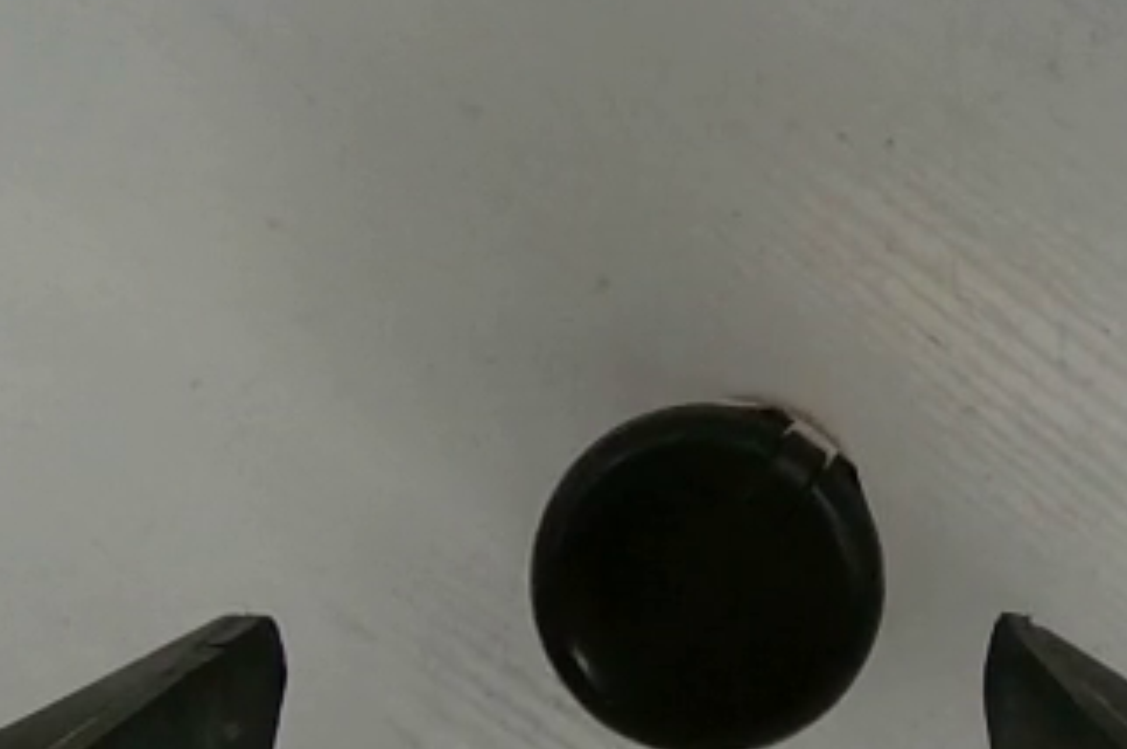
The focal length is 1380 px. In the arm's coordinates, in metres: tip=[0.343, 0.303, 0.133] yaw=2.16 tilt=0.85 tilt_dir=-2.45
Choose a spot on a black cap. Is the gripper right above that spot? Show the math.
Black cap: pixel (712, 575)
Spot straight below the gripper: (640, 638)
Error right in the image ≈ 0.007 m
Error up in the image ≈ 0.007 m
Image right, in the arm's axes = (cos(yaw), sin(yaw)) = (cos(2.16), sin(2.16)) = (-0.556, 0.831)
Image up, in the arm's axes = (-sin(yaw), cos(yaw)) = (-0.831, -0.556)
Move = error right × image right + error up × image up = 0.007 × (-0.556, 0.831) + 0.007 × (-0.831, -0.556) = (-0.010, 0.002) m
Goal = tip + move = (0.343, 0.303) + (-0.010, 0.002) = (0.333, 0.305) m
Distance to move = √((-0.010)² + 0.002²) = 0.010 m
Lined up (within 0.02 m)? 0.010 < 0.02, so yes
